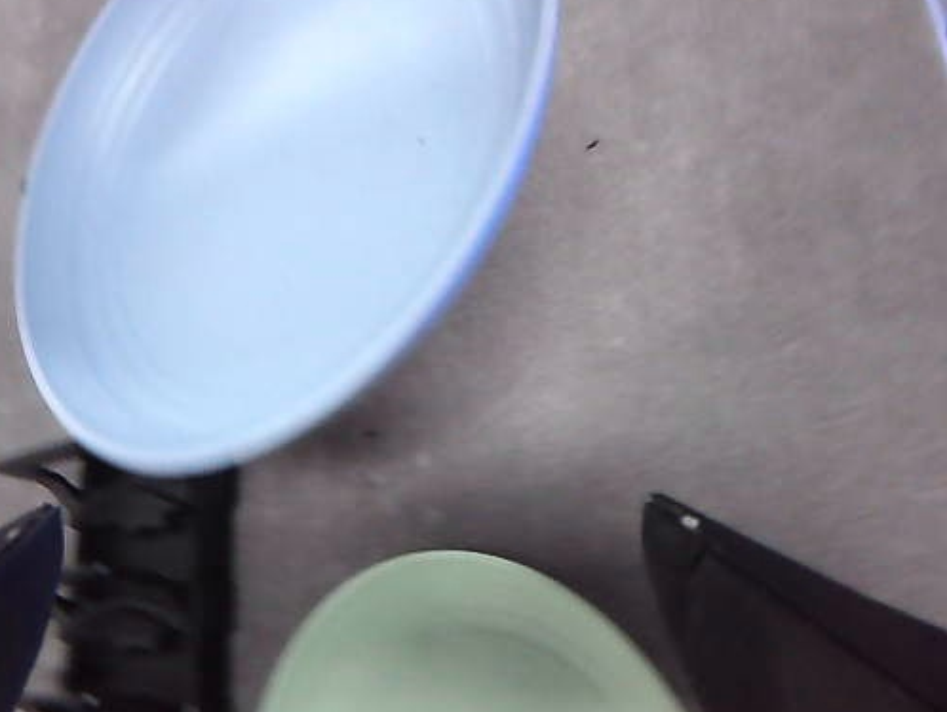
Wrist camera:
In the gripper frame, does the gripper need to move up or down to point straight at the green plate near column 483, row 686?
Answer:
Go down.
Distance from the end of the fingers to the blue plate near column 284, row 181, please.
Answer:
About 7.0 in from the blue plate near column 284, row 181.
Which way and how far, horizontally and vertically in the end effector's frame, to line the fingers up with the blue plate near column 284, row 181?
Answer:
Shift 0.9 in left and 1.0 in up.
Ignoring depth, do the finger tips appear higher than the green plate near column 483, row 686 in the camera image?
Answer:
Yes.
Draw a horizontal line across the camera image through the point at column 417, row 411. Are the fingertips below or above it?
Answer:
In the camera image, the fingertips are below the point at column 417, row 411.
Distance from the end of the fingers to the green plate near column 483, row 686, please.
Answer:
About 9.1 in from the green plate near column 483, row 686.
